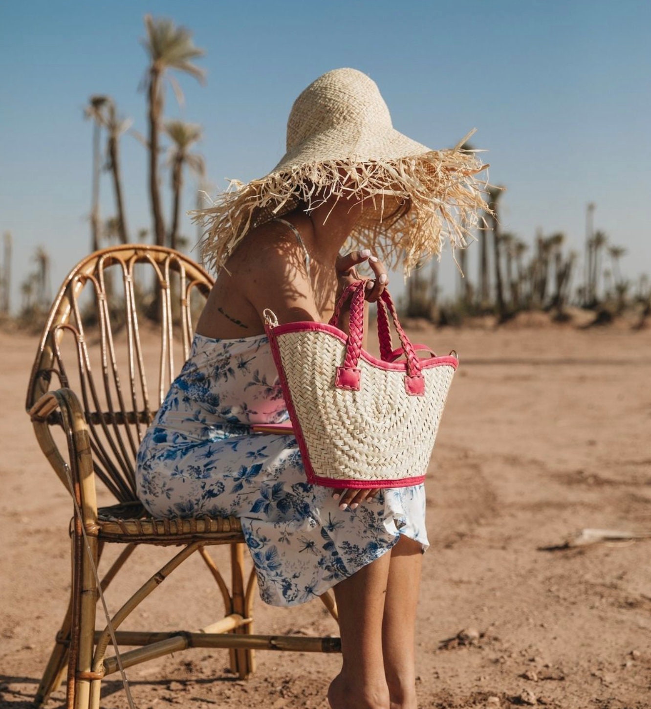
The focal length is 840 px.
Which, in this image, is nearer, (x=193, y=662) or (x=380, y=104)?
(x=380, y=104)

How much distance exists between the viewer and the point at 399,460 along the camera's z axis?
1.70 m

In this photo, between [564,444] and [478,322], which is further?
[478,322]

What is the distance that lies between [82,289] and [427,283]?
2259cm

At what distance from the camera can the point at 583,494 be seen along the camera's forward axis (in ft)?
14.8

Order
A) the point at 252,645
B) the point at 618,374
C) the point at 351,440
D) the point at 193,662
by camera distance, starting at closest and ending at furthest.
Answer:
the point at 351,440, the point at 252,645, the point at 193,662, the point at 618,374

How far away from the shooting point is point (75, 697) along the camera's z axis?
1.78 meters

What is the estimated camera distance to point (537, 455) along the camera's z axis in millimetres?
5609

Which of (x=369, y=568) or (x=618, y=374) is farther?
(x=618, y=374)

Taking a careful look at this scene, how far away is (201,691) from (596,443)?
422 cm

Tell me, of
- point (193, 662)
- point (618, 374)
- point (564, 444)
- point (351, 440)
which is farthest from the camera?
point (618, 374)

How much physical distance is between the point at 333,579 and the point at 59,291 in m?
1.22

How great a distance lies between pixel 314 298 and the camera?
6.69 ft

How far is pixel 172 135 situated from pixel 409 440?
23.6m

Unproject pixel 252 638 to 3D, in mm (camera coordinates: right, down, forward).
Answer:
(-178, 696, 2053)

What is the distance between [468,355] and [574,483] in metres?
9.12

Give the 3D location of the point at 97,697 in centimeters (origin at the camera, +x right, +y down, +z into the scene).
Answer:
(-49, 74, 182)

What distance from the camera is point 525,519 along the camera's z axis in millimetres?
4086

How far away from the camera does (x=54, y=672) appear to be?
2252 mm

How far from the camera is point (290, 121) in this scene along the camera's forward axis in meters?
2.20

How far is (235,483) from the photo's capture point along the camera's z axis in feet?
6.06

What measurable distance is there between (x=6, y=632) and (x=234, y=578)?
0.91 metres

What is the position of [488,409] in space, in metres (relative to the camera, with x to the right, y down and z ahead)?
(1.50, 0.50, 7.73)
